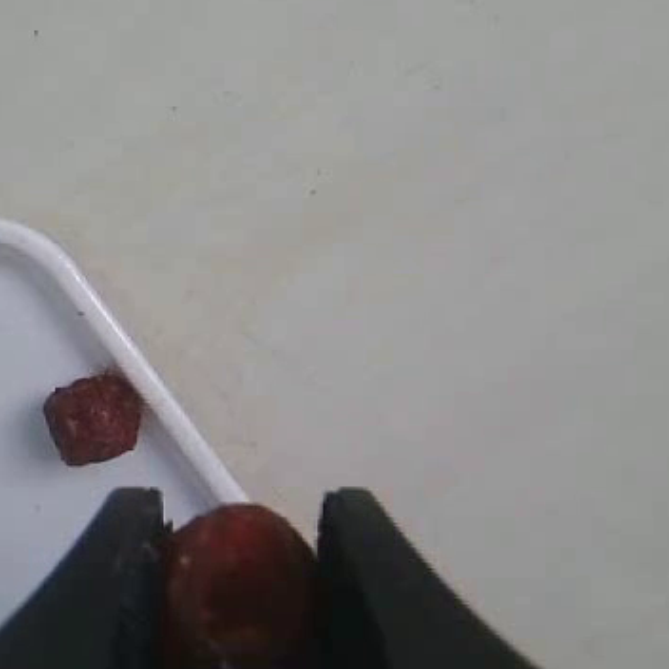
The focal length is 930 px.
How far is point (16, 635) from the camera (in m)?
0.08
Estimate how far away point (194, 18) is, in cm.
24.2
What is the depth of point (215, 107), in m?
0.25
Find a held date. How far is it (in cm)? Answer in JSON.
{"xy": [236, 614], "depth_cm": 10.4}
